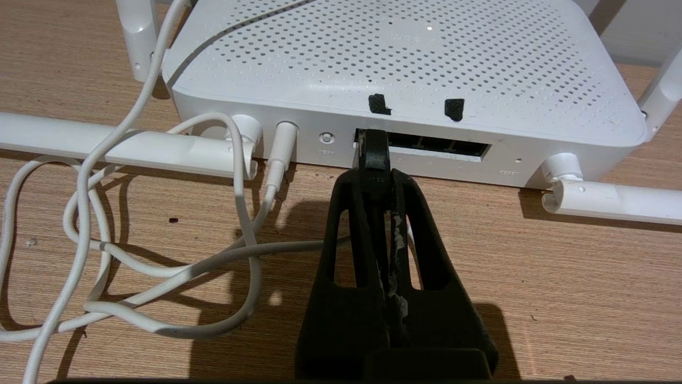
Please report the distance between the lens and the router seen at (409, 66).
About 15.1 centimeters
How much distance separates the camera from the surface at (83, 85)?
About 18.2 centimeters
Could you estimate how far the surface at (322, 80) is from the camera?
About 14.4 centimeters
Which one is more distant from the lens: the surface at (672, 194) or the surface at (83, 348)?
The surface at (672, 194)
Under 7.3 centimeters from the camera, the surface at (609, 316)? Answer yes or no.
No
Could you estimate how far the surface at (253, 204) is from the camera?
About 15.2 centimeters
